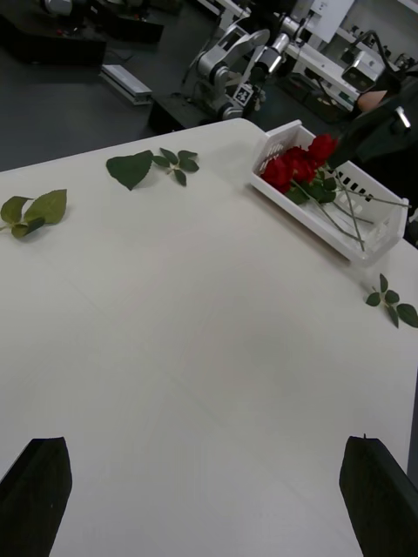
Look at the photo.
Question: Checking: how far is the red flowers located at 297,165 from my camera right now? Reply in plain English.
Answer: Looking through the camera, the red flowers located at 297,165 are about 0.80 meters away.

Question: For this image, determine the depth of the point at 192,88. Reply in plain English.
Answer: The distance from the camera to the point at 192,88 comes out to 3.27 meters.

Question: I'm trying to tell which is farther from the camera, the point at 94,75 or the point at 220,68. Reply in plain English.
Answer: When the point at 94,75 and the point at 220,68 are compared by camera distance, the farther is the point at 94,75.

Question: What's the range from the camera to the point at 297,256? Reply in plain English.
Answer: The camera is separated from the point at 297,256 by 0.71 meters.

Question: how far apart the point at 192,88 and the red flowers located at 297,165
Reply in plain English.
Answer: The straight-line distance between the point at 192,88 and the red flowers located at 297,165 is 2.96 meters.

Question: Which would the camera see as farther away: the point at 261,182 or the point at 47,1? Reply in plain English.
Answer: In terms of distance to the camera, between the point at 261,182 and the point at 47,1 the larger belongs to the point at 47,1.

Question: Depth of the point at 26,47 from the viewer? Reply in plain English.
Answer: The camera sees the point at 26,47 at a depth of 2.19 meters.

